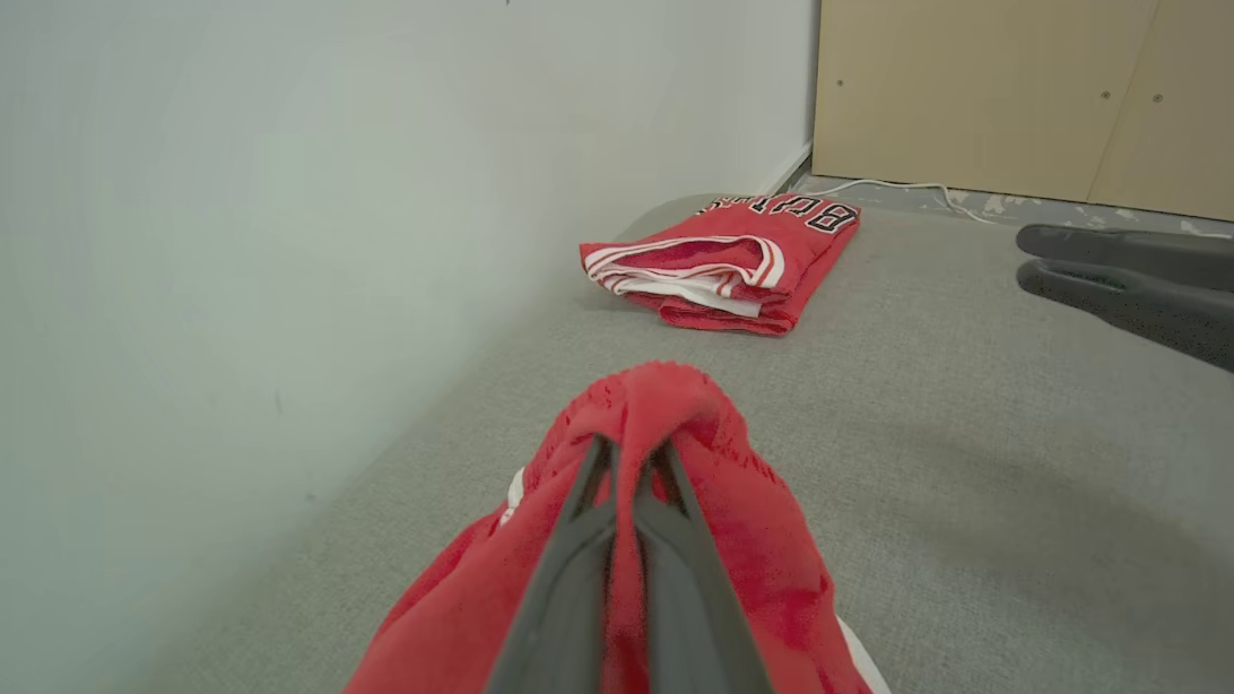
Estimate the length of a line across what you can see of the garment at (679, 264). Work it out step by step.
True span ≈ 19.5 cm
Edges: (582, 264), (833, 264)
Span in pixels = 833 − 582 = 251 px
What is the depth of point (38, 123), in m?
0.28
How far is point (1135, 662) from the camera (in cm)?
20.3
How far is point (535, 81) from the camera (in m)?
0.57
